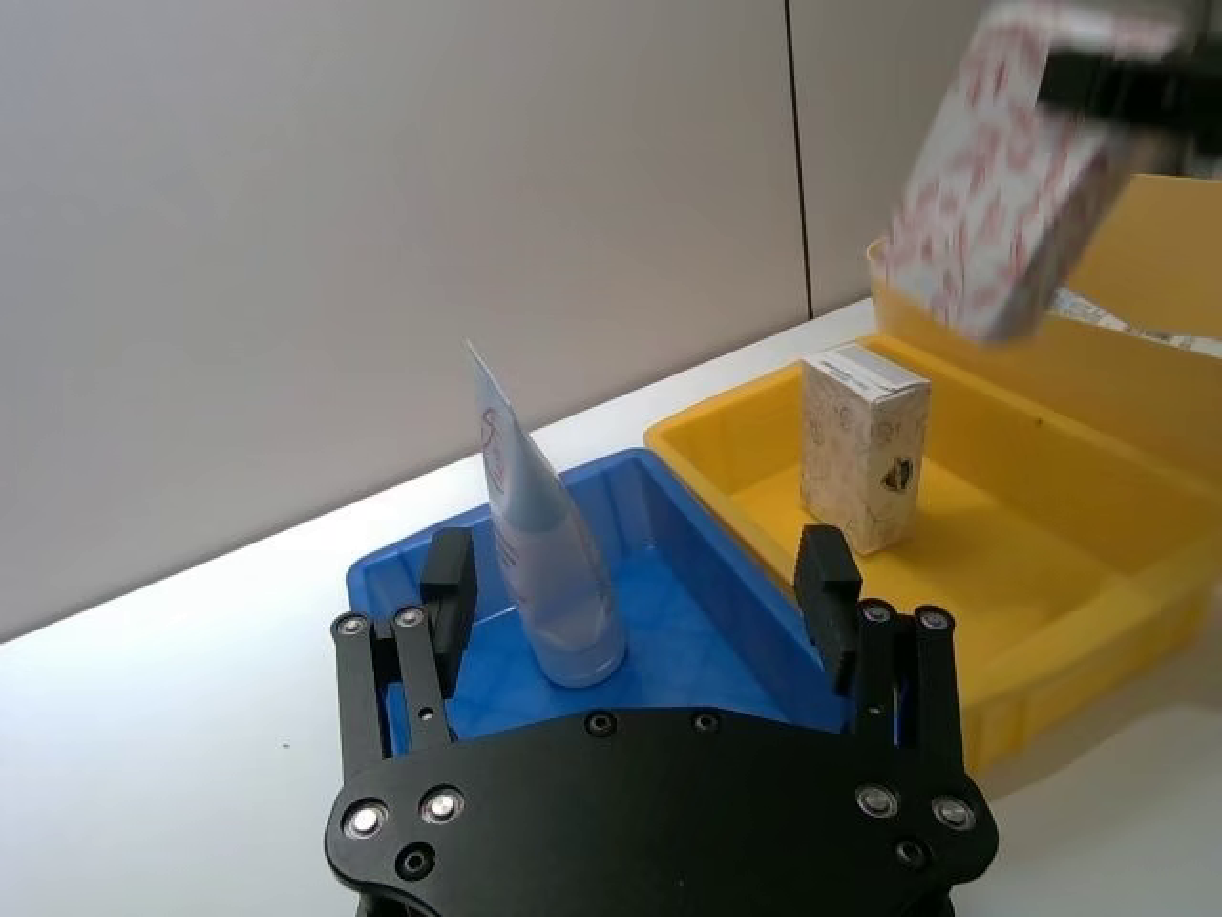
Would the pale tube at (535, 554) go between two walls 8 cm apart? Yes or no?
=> Yes
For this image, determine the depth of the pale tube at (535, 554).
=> 32.1 cm
